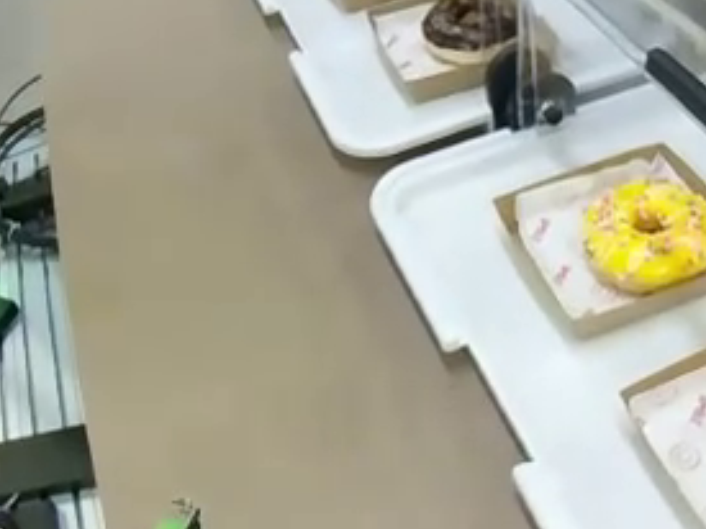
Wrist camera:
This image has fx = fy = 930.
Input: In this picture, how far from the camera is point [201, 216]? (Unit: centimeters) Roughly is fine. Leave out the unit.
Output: 76
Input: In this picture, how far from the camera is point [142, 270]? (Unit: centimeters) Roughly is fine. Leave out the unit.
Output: 73
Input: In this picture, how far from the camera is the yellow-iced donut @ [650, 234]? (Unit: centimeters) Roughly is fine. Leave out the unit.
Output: 60
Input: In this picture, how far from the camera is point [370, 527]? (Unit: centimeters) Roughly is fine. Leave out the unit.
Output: 54
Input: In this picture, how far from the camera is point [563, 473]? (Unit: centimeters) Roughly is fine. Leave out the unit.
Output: 53
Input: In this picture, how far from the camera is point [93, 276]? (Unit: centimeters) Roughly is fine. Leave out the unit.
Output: 73
